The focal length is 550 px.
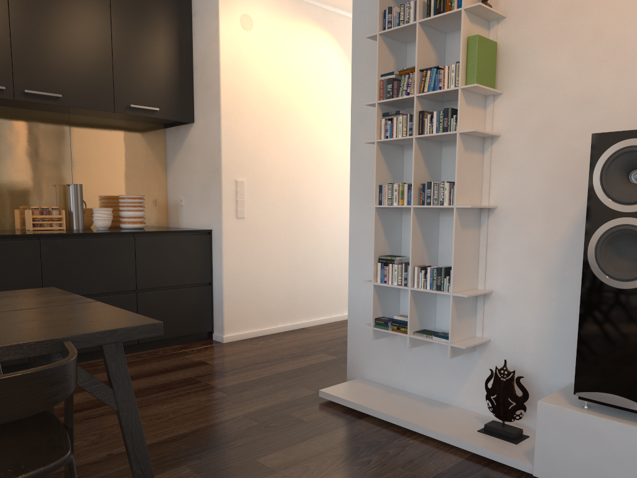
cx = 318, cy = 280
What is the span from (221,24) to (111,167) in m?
1.42

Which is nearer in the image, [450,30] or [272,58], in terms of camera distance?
[450,30]

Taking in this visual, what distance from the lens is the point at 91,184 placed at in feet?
14.3

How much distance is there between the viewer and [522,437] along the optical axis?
2437mm

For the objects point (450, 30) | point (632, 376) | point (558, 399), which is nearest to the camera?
point (632, 376)

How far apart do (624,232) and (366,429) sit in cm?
143

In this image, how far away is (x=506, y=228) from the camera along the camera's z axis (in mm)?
2540

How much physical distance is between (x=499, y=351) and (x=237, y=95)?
2.79 m

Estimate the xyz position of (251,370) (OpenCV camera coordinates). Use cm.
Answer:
(-44, 59, 363)

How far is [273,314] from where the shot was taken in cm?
467

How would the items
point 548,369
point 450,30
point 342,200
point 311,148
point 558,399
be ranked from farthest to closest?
1. point 342,200
2. point 311,148
3. point 450,30
4. point 548,369
5. point 558,399

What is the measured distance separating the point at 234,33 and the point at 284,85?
1.88ft

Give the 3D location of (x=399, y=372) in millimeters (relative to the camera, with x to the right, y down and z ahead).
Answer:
(451, 515, 3079)

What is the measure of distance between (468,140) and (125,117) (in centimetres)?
293

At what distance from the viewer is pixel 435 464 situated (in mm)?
2306

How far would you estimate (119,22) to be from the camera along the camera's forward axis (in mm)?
3909

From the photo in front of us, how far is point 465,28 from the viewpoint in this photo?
7.82 feet

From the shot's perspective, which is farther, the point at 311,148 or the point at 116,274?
the point at 311,148

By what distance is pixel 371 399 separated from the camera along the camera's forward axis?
2920mm

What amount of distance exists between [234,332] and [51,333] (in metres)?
2.77

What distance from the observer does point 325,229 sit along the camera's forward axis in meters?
5.00

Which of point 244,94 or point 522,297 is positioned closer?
point 522,297

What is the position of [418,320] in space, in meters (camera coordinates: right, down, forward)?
(0.51, 0.20, 2.77)
